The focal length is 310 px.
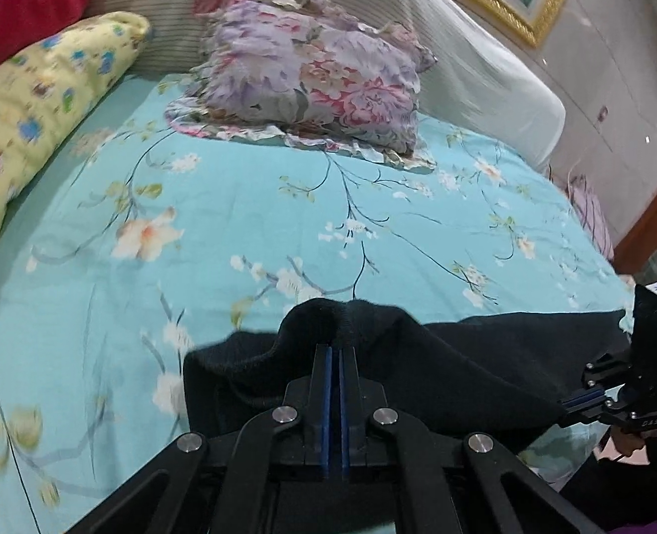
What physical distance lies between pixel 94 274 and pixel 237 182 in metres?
0.182

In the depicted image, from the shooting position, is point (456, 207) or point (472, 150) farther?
point (472, 150)

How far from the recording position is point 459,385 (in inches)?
6.75

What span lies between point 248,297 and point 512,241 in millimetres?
454

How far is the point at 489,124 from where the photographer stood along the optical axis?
686 mm

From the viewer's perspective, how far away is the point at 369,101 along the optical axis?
1.424ft

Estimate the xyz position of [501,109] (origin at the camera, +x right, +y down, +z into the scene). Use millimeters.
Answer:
(473, -440, 669)

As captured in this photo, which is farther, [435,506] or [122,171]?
[122,171]

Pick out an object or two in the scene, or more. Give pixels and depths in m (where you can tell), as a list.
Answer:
- turquoise floral bed sheet [241, 219]: 0.286 m
- yellow patterned pillow [17, 124]
- black pants [466, 369]: 0.176 m
- floral pillow [311, 74]: 0.382 m

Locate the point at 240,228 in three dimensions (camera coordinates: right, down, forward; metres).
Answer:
(-0.082, -0.036, 0.278)

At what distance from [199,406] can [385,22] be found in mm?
593

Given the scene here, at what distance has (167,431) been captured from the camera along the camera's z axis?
5.74 inches

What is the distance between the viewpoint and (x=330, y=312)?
13.0 centimetres

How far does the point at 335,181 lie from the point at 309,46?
0.714 feet

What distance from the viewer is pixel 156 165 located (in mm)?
290

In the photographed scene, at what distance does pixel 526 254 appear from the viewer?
0.458 meters

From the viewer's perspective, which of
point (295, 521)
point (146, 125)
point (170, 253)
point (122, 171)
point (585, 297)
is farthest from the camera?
point (585, 297)

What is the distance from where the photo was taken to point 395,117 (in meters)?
0.468
